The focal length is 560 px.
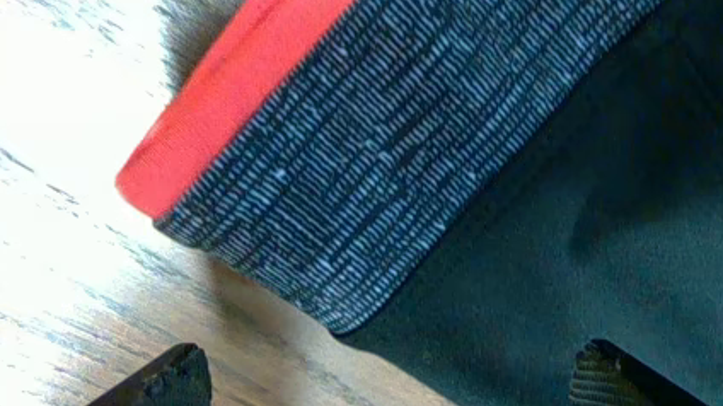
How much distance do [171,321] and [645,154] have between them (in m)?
0.102

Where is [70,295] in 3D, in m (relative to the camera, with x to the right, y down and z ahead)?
(-0.058, 0.018, 0.115)

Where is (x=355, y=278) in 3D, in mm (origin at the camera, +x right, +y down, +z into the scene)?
(-1, 12, 92)

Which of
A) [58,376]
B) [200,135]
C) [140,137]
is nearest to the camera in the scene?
[200,135]

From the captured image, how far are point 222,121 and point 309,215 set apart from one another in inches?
0.75

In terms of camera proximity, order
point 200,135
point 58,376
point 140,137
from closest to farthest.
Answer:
1. point 200,135
2. point 140,137
3. point 58,376

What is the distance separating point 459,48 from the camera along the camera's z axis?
7.9 cm

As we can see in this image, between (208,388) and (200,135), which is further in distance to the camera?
(208,388)

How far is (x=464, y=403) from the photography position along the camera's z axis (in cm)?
12.6

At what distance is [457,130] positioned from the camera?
8.6cm

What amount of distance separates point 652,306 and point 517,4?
0.079 m

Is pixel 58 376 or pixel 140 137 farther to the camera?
pixel 58 376

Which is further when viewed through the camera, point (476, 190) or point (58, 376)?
point (58, 376)

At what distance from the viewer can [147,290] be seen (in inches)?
4.55

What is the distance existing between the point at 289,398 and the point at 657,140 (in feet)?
0.320

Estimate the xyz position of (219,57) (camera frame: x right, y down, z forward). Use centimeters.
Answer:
(-2.0, -2.1, 8.0)

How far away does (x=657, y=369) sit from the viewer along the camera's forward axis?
130 mm

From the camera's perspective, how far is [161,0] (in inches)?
3.53

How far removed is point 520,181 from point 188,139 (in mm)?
57

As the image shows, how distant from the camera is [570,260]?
0.112m

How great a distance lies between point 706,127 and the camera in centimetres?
10.2

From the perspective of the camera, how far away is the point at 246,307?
4.69 inches

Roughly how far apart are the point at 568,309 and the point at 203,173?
82mm
